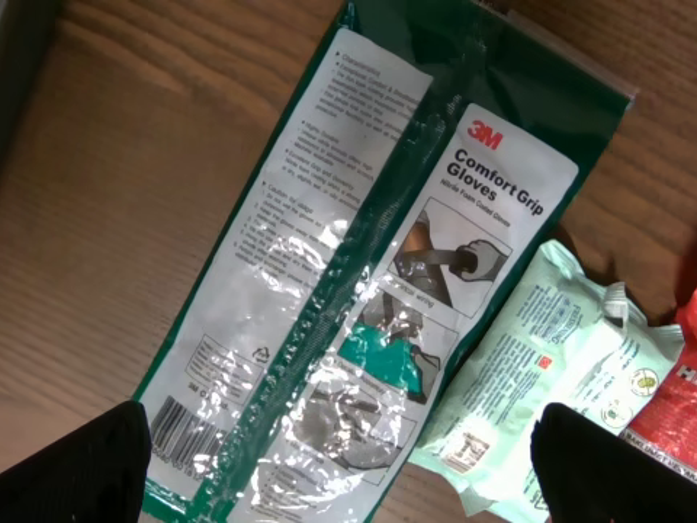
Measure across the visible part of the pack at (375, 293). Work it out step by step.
Actual size ≈ 12.8 cm
Edge pixels: (234, 209), (466, 348)
Size in the image = √((466 - 234)² + (348 - 209)²) = 270 px
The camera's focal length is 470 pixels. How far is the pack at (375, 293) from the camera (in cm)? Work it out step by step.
Distance from the camera = focal length × actual size / size in the image = 470 × 12.8 / 270 = 22.3 cm
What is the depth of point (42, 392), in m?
0.25
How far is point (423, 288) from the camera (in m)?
0.22
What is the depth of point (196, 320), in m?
0.23
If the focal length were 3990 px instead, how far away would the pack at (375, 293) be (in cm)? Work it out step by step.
Distance from the camera = focal length × actual size / size in the image = 3990 × 12.8 / 270 = 189.2 cm
